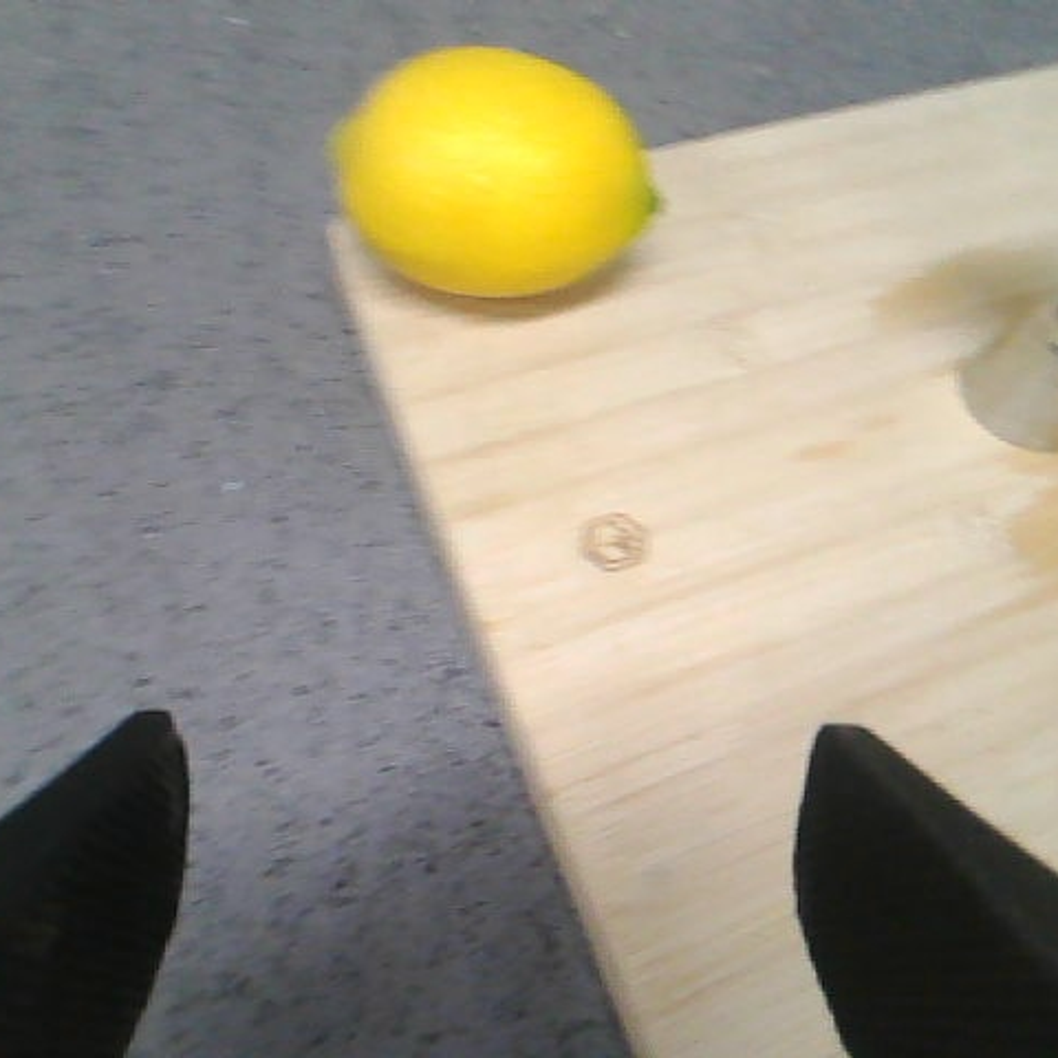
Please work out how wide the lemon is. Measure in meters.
0.079

